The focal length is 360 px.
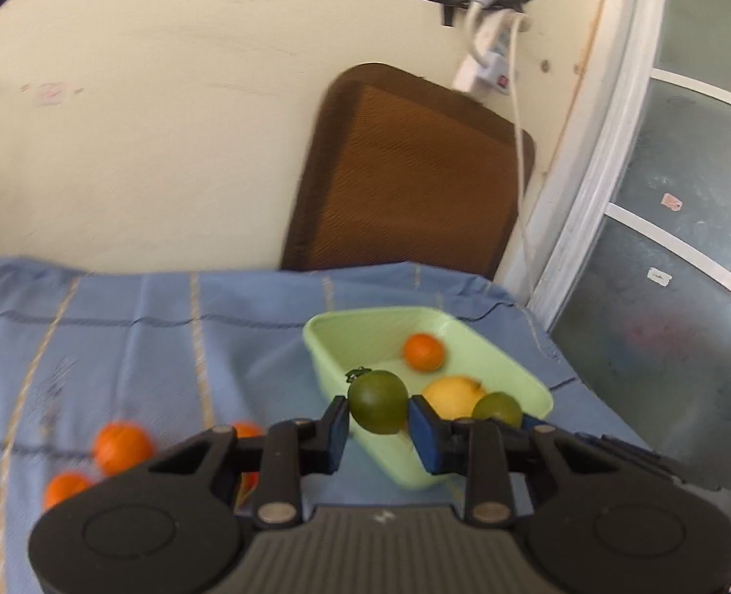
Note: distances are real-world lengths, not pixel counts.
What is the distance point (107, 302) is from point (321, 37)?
381 mm

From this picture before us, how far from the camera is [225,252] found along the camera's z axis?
43.4 centimetres

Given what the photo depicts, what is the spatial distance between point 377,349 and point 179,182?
29.4cm

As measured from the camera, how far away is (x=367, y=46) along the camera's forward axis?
366 millimetres

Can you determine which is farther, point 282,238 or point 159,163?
point 282,238

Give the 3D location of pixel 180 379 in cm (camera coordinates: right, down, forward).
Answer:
(-15.2, 6.5, 26.3)

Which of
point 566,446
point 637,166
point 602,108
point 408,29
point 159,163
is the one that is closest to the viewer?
point 566,446

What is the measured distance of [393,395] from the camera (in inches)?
5.85

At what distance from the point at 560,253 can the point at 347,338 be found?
1.551 feet

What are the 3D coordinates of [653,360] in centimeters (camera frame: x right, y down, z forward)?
(46.0, 9.4, 43.6)

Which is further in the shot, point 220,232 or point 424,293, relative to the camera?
point 424,293

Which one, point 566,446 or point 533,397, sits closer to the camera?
point 566,446

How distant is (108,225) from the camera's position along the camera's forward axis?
34.6 centimetres

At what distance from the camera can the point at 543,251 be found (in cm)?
62.7

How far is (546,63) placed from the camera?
0.470 m

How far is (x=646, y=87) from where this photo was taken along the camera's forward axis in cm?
40.9

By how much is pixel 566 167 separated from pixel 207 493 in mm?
700

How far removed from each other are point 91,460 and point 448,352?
344 mm

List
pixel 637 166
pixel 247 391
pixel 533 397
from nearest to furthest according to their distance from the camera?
pixel 247 391
pixel 533 397
pixel 637 166

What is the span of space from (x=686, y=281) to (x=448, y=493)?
0.484 meters

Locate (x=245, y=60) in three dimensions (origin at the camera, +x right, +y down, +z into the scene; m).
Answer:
(-0.135, -0.264, 0.323)

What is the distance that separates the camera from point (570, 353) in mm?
585

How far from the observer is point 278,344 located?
13.68 inches
